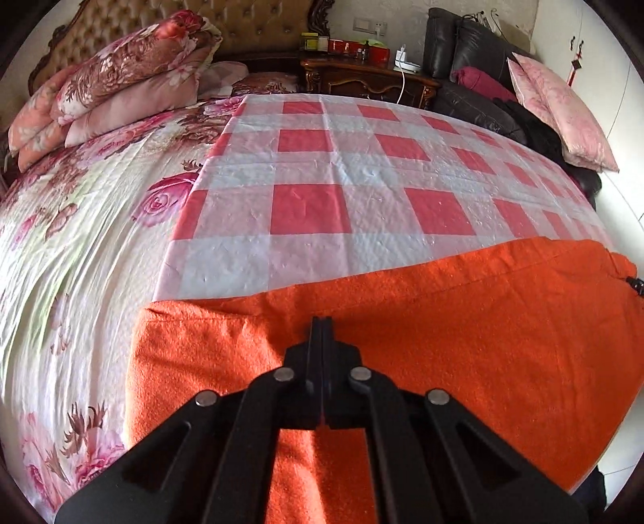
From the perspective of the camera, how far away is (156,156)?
440mm

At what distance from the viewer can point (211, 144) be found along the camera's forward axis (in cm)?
47.3

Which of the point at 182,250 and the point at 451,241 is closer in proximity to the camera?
the point at 182,250

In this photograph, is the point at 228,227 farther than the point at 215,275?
Yes

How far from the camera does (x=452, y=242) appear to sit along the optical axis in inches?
7.06

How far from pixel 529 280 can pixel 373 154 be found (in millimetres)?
200

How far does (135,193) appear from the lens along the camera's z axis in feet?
1.200

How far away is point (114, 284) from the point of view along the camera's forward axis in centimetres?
26.3

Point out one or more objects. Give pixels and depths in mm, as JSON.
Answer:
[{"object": "orange pants", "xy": [463, 335], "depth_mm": 132}, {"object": "red-and-white checked sheet", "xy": [346, 202], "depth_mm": 194}]

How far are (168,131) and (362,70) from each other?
71.3cm

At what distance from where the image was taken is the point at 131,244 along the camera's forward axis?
0.996 ft

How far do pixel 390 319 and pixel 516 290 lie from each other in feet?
0.384

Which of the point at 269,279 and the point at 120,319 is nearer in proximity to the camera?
the point at 269,279

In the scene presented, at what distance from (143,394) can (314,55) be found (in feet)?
3.817

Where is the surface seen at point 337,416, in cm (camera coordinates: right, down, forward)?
(0.5, 4.6, 6.5)

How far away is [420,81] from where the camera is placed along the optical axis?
75.4cm

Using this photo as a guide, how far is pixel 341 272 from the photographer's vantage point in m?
0.156

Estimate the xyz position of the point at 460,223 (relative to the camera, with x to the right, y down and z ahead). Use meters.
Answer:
(0.124, -0.038, 0.194)
